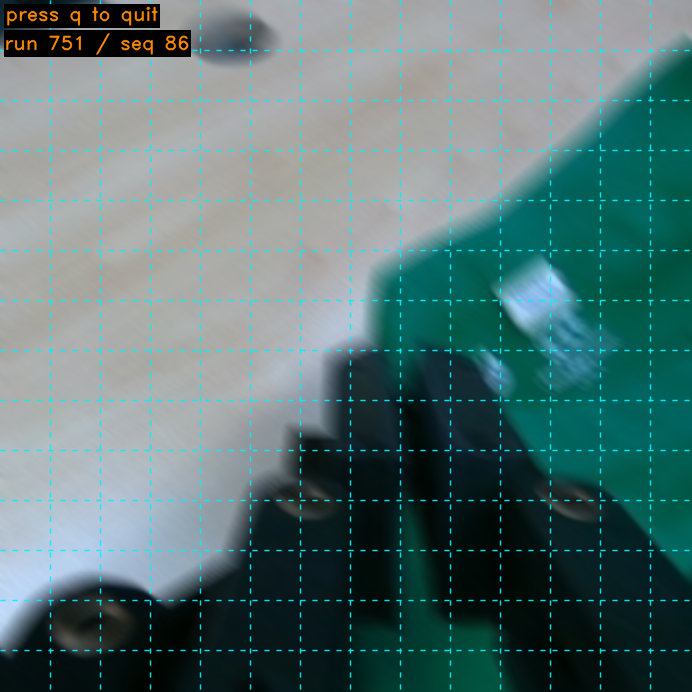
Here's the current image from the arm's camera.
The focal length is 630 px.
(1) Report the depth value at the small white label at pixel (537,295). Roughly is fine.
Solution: That's 15 cm.
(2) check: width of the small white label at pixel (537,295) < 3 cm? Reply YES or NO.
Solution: YES
